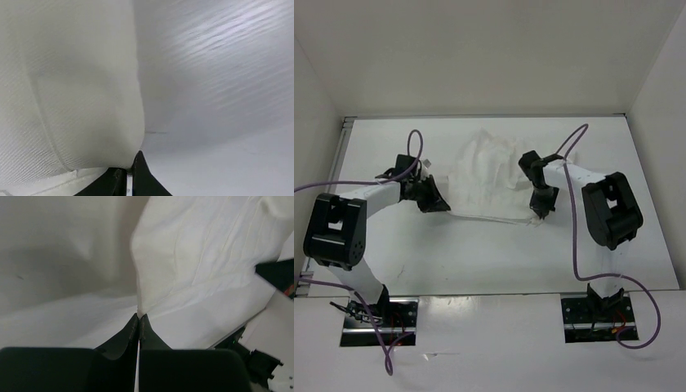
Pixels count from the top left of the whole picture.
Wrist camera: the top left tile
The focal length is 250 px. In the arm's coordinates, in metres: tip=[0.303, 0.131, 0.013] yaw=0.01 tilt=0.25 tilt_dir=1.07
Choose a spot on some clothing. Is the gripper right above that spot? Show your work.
Clothing: pixel (59, 88)
Going straight down, the gripper lands at: (131, 151)
Offset right in the picture ≈ -0.034 m
Offset up in the picture ≈ 0.046 m
Picture right, in the arm's axes = (cos(yaw), sin(yaw)) = (cos(0.01), sin(0.01)) = (1.000, 0.010)
Picture up, in the arm's axes = (-sin(yaw), cos(yaw)) = (-0.010, 1.000)
Move = offset right · picture right + offset up · picture up = -0.034 · (1.000, 0.010) + 0.046 · (-0.010, 1.000) = (-0.034, 0.046) m
New position = tip + move = (0.303, 0.131) + (-0.034, 0.046) = (0.269, 0.177) m
Length of the move = √((-0.034)² + 0.046²) = 0.057 m
Lined up (within 0.02 m)? 0.057 ≥ 0.02, so no
